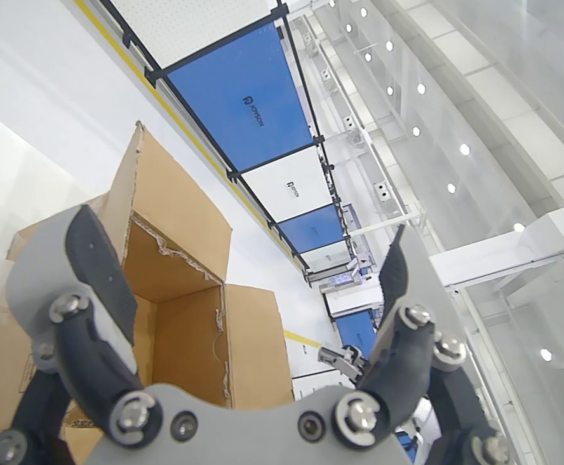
What's the z-distance of the spot at pixel (478, 129) from the camera?
16.8 ft
How much is the distance from the spot at pixel (197, 115) to the spot at pixel (478, 129)?
15.8 ft
Give me the direct distance from the spot at pixel (377, 124) to the spot at pixel (377, 213).
6.7 ft
camera to the spot at pixel (377, 124) distance pls
22.1 ft
How far into the scene is the spot at pixel (490, 95), counting from the camera?
15.3 ft
which is nearer, the spot at pixel (377, 213) or the spot at pixel (197, 115)
the spot at pixel (197, 115)
What distance separates the spot at pixel (495, 349) from the camera?
19.9 ft
From where this photo was taken, how far away is the spot at pixel (288, 257)?
14.9 ft
